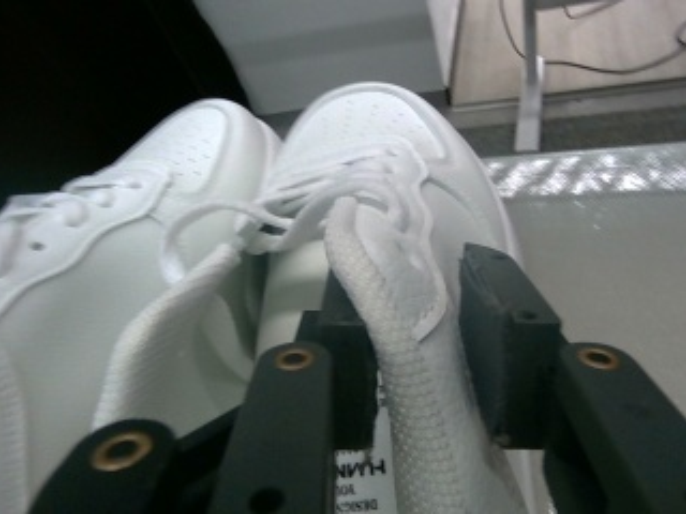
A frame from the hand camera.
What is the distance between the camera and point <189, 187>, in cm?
19.5 cm
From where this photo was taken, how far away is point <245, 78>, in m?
1.715 m
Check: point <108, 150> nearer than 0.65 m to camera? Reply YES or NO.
NO
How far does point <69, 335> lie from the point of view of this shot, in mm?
150 mm
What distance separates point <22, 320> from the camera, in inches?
5.5 in
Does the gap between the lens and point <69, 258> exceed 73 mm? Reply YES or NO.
YES
